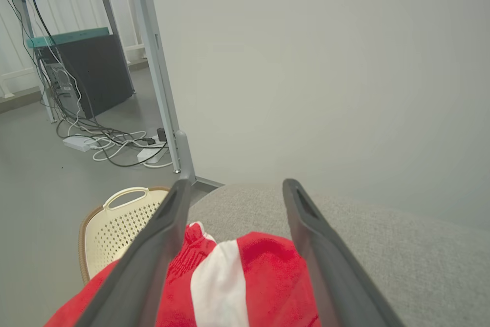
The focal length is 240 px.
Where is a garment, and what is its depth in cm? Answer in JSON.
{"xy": [238, 304], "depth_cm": 14.2}
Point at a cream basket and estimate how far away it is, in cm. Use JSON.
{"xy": [112, 225], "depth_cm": 62.1}
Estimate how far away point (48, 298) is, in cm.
59.0
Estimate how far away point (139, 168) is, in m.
1.02
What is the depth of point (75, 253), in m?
0.70
